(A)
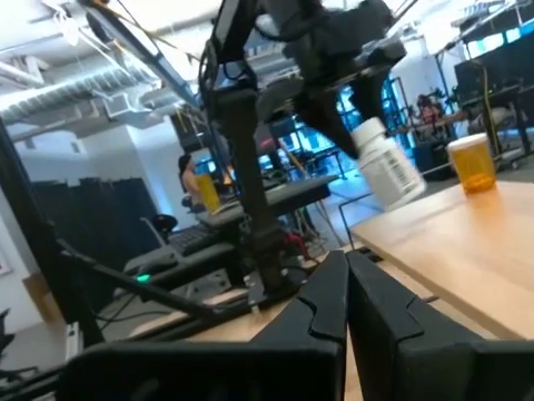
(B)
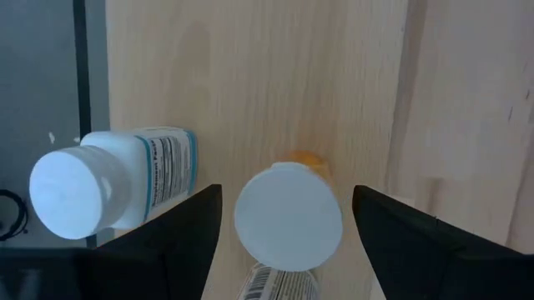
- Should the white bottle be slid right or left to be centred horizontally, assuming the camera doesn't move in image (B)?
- right
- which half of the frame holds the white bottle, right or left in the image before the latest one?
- right
